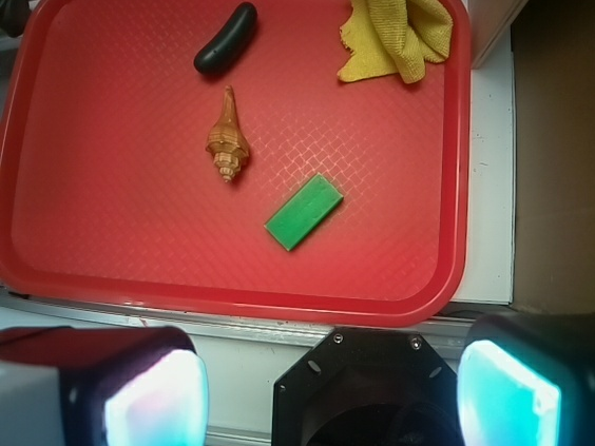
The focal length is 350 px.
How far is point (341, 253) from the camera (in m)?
0.29
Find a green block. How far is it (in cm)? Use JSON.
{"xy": [303, 210], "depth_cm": 28.3}
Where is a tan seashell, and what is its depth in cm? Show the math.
Position in the image: (229, 142)
Edges: (207, 140), (241, 130)
Size in pixels = sqrt((241 - 207)**2 + (140 - 130)**2) = 35 px
Physical size ~ 2.8 cm
Depth = focal length * physical size / size in pixels = 350 * 2.8 / 35 = 28.0 cm
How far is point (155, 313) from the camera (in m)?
0.29
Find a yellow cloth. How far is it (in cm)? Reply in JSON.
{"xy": [396, 22], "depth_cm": 26.0}
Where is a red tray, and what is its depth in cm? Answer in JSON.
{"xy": [64, 124], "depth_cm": 30.1}
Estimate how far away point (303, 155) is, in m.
0.30
